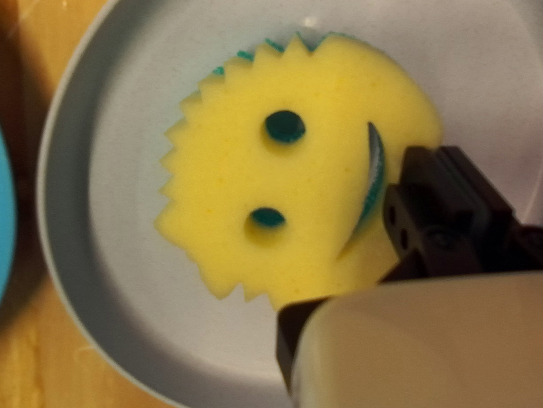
[request] What's the z-distance of the point at [114, 148] from the camera, in cm? A rough figure will do. Tell me briefly.
[reply] Around 19 cm.
[request] Please tell me the depth of the point at [165, 255] as seen from the camera. I need it in cm. A rough figure will do. Tell me briefly.
[reply] It's 21 cm away.
[request] Is the point at [242, 304] more in the foreground than the point at [417, 268]? True or false?
[reply] false
[request] Distance of the point at [253, 62] from the lens, in cm? A rough figure will do. Tell me briefly.
[reply] It's roughly 15 cm from the lens.
[request] How far does the point at [428, 218] lie from the point of view of this shot, in cm? A rough figure will do. Tell me briefly.
[reply] Roughly 13 cm from the viewpoint.
[request] Q: distance between the point at [253, 62] and the point at [165, 255], in cm? A rough figure will do. Tell me briefly.
[reply] It comes to 10 cm.
